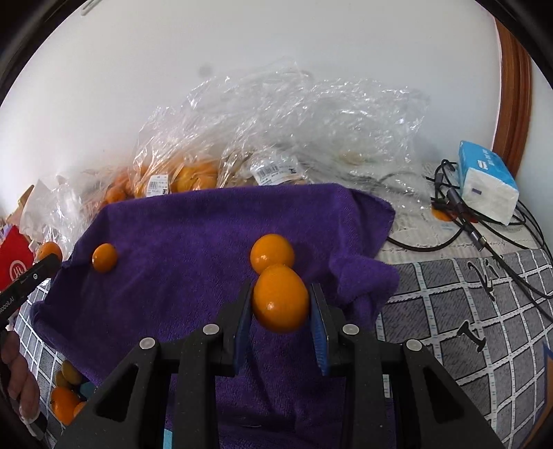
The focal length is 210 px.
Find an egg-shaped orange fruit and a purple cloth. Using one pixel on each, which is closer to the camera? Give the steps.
Egg-shaped orange fruit: pixel (281, 296), depth ≈ 10.1 cm
Purple cloth: pixel (183, 248), depth ≈ 20.0 cm
Compare the depths: 10.1 < 20.0
Closer: egg-shaped orange fruit
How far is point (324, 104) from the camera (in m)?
0.215
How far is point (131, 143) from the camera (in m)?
0.331
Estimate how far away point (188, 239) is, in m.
0.209
